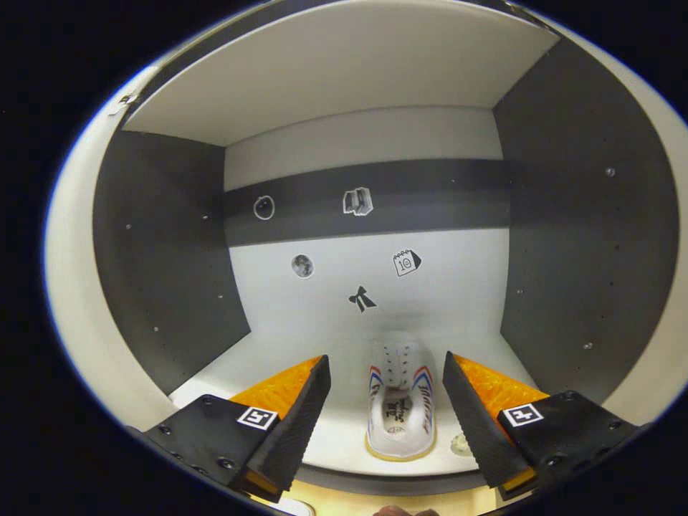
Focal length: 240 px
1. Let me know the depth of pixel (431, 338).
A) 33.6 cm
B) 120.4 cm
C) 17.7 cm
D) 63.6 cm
A)
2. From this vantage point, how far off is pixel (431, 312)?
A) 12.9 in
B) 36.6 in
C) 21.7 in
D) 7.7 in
A)
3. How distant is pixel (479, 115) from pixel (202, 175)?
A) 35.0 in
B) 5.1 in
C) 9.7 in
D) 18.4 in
D)
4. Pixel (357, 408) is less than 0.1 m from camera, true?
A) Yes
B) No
B)
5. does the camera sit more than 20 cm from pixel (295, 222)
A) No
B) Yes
B)
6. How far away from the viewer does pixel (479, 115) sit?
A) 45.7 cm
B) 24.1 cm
B)
